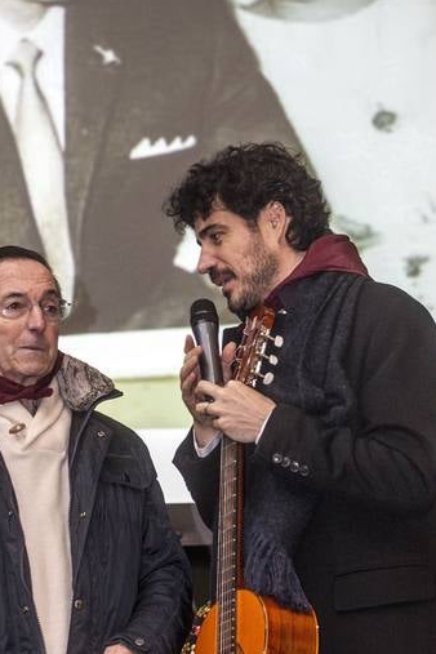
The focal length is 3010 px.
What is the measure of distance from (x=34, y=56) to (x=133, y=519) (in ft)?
11.6

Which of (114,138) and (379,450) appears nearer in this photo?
(379,450)

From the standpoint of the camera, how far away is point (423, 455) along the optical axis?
5819mm

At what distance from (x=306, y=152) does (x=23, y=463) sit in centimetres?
343

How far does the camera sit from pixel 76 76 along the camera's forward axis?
9.64 meters

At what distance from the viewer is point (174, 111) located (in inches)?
377

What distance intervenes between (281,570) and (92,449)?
2.19ft

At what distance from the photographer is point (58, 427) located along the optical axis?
6386 mm

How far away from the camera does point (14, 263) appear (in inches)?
259

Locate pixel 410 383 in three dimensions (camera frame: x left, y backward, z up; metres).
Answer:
(-0.38, -5.96, -0.11)

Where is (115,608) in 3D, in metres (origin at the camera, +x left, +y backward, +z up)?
(0.21, -6.18, -0.58)

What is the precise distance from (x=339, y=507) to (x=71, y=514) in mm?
581

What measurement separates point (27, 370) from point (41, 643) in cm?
68

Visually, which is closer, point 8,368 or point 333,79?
point 8,368

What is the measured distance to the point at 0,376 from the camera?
6416 mm

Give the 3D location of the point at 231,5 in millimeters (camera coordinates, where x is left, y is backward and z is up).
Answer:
(-44, -9672, 1035)

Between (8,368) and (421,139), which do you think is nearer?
(8,368)

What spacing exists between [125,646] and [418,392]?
0.77 m

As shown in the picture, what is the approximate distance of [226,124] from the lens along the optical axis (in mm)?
9578

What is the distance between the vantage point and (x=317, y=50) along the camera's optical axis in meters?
9.58

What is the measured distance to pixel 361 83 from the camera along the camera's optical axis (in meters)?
9.53
